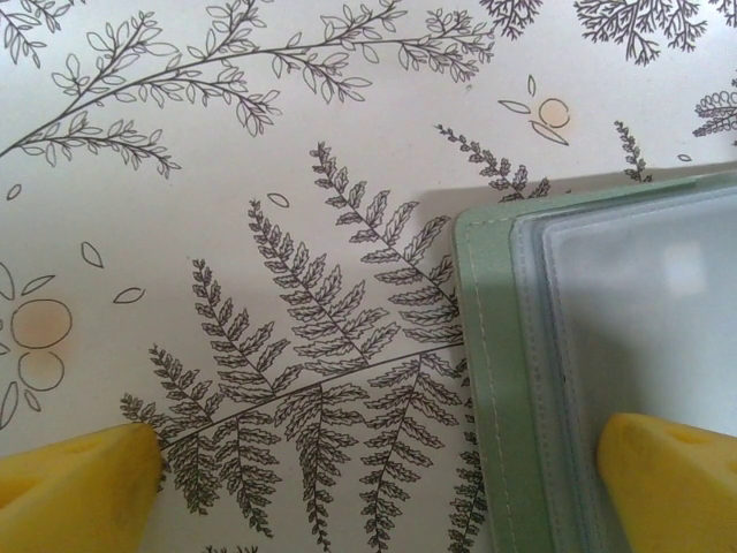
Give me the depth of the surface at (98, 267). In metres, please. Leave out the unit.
0.098
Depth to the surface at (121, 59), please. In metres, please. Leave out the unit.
0.101
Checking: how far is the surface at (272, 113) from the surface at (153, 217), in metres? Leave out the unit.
0.035
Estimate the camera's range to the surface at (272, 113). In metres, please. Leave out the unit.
0.103
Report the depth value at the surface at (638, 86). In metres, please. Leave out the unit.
0.108
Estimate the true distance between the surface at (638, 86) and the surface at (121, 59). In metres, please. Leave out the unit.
0.122
